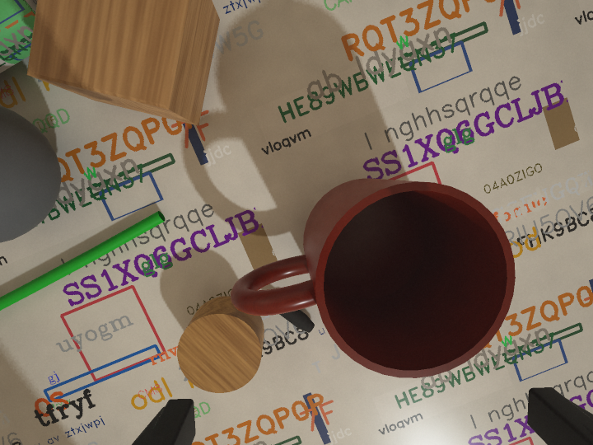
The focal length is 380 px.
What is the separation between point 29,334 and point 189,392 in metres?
0.098

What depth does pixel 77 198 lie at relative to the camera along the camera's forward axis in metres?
0.208

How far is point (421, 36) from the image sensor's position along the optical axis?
8.00 inches

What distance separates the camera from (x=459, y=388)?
231mm

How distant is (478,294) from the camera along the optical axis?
15.3 centimetres

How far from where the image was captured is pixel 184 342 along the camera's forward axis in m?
0.192

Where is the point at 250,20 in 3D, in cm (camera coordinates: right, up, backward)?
(-2.4, 10.7, -19.9)

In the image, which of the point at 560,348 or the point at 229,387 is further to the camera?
the point at 560,348

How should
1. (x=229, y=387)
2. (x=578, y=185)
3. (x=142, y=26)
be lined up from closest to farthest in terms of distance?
1. (x=142, y=26)
2. (x=229, y=387)
3. (x=578, y=185)

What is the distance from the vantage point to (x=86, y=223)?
0.210 meters

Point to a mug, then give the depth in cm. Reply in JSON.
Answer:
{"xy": [395, 275], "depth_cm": 21.6}

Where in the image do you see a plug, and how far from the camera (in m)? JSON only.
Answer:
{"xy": [299, 320], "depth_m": 0.213}

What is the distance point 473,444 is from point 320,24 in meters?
0.266

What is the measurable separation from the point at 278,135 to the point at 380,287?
0.339 ft

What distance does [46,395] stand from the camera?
0.731ft

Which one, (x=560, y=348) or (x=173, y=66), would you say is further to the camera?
(x=560, y=348)

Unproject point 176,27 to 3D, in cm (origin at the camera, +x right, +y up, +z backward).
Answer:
(-4.7, 7.6, -14.6)

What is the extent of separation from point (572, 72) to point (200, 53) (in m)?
0.200

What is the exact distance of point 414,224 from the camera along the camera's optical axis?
0.213m

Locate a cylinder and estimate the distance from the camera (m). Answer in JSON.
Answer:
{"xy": [221, 347], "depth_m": 0.193}

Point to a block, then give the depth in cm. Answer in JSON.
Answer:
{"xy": [128, 52], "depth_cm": 14.7}
